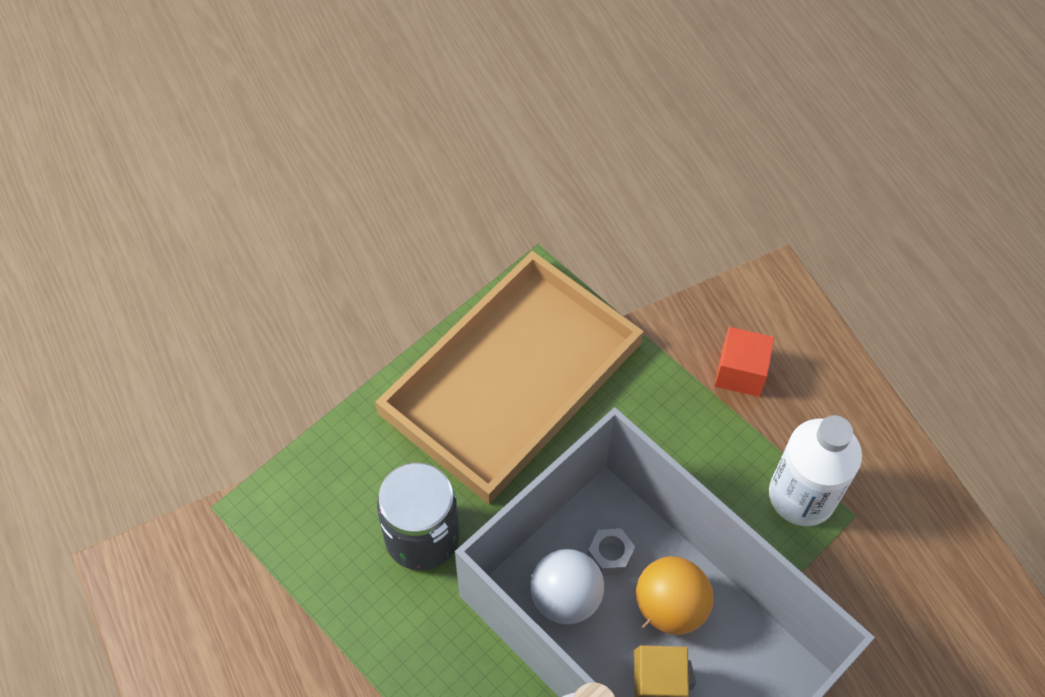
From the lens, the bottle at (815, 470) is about 3.7 feet away.
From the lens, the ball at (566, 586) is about 3.7 feet away.
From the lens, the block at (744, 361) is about 4.2 feet away.
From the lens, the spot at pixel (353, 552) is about 4.0 feet away.
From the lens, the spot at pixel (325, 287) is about 8.0 feet away.
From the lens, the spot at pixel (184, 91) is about 8.8 feet away.
